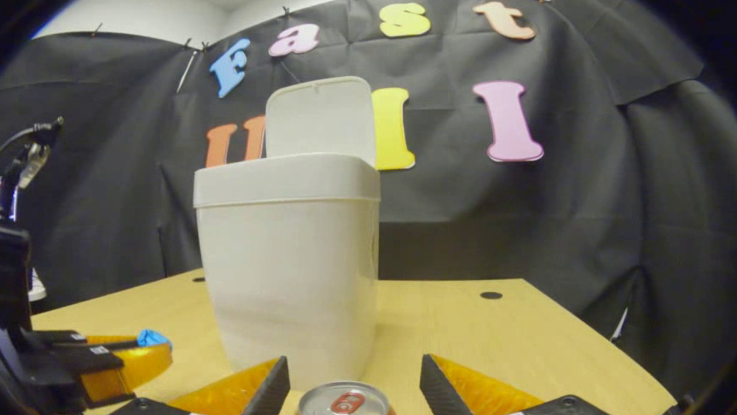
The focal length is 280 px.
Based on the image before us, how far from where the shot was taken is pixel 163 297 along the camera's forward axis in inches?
20.83

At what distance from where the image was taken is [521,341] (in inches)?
12.98

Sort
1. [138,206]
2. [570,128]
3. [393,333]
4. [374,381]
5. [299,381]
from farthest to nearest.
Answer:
[138,206] → [570,128] → [393,333] → [374,381] → [299,381]

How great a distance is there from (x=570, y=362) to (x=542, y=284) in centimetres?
46.1

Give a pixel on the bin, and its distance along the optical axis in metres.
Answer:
[291,267], 0.239 metres

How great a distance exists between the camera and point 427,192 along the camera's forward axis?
74.6 centimetres

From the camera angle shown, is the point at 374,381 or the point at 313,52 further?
the point at 313,52

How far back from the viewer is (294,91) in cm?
42.7

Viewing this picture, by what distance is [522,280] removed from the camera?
64.4 centimetres

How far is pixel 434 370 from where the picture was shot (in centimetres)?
11.2

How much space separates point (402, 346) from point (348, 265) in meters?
0.220

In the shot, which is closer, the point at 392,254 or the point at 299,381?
the point at 299,381

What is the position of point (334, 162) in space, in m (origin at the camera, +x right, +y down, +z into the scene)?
(-0.030, -0.046, 0.241)

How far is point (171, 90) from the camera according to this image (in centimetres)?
101.3

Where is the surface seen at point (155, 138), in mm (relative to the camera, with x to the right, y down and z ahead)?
(-981, -414, 956)

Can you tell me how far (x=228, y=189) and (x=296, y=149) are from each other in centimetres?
21.3

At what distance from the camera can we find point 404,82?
2.603 feet

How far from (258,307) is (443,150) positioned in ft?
2.191
